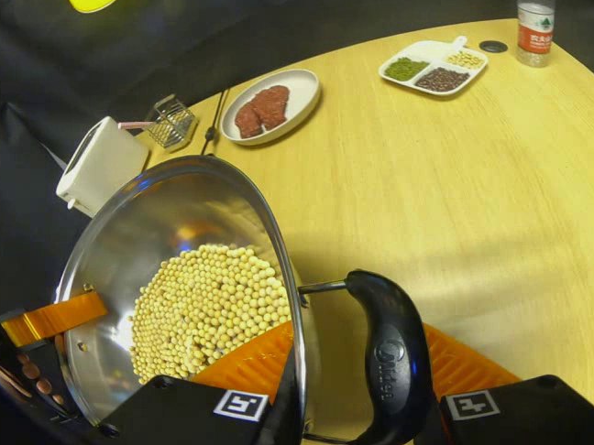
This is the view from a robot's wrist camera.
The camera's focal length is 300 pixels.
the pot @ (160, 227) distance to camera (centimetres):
24
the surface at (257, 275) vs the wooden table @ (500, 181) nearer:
surface at (257, 275)
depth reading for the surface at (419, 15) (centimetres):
45
